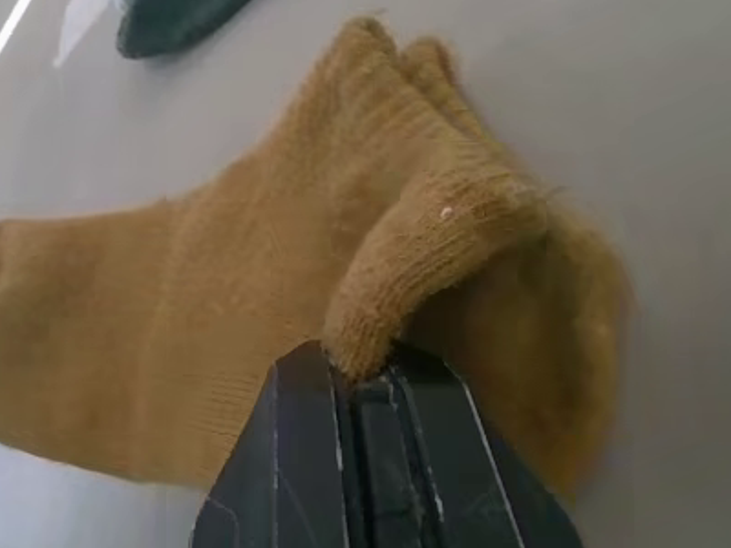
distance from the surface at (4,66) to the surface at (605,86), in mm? Roughly 545 millimetres
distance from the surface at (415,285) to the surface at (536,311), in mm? Roughly 19 millimetres
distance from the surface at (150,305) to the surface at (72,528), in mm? Roughly 94 millimetres
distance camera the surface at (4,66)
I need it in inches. Roughly 21.4 inches
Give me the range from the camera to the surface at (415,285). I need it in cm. Roughly 8.4 centimetres
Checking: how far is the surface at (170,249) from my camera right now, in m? Roughly 0.155 metres
